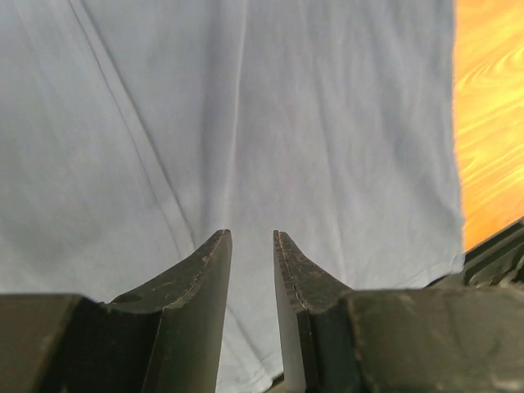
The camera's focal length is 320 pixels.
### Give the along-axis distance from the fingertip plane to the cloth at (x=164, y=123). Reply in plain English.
75 mm or so.

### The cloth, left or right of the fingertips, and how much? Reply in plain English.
About 53 mm to the left, I think.

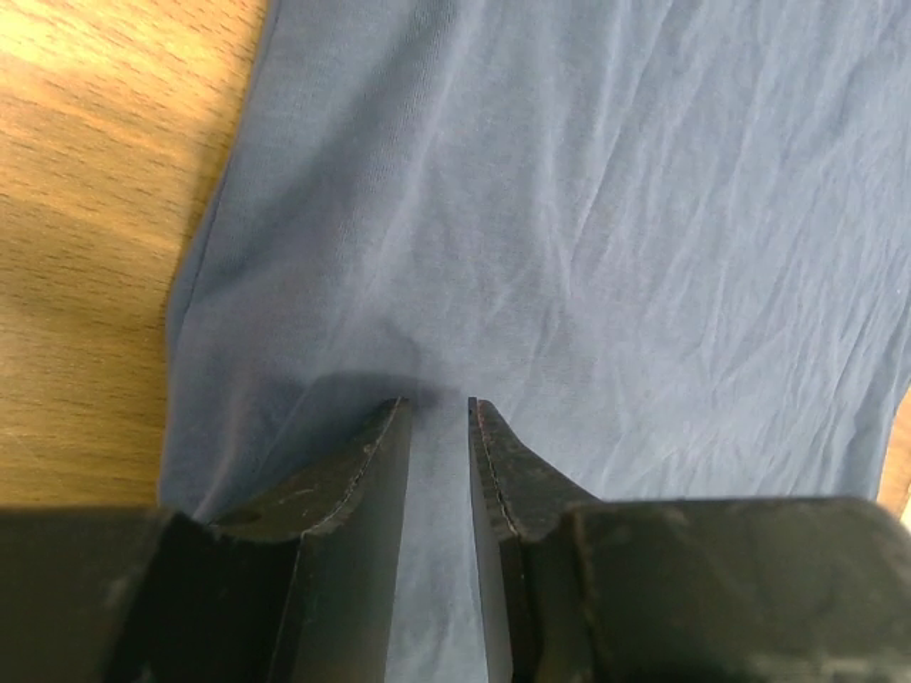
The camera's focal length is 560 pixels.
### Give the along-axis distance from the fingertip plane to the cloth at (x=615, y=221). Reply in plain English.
65 mm or so.

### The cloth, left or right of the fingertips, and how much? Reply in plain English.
About 57 mm to the right, I think.

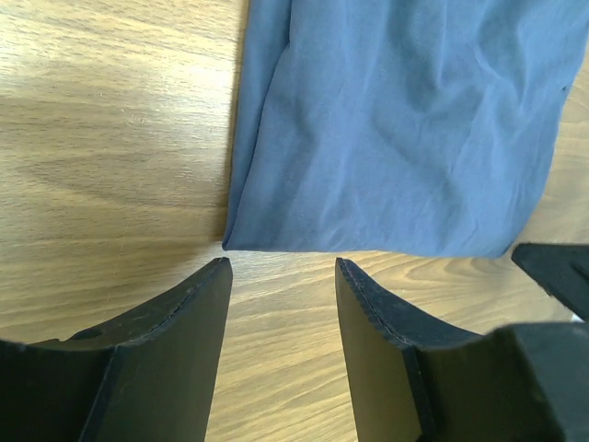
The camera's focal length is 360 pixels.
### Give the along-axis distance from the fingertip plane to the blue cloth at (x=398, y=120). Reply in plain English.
79 mm or so.

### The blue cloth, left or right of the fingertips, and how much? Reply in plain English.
About 59 mm to the right, I think.

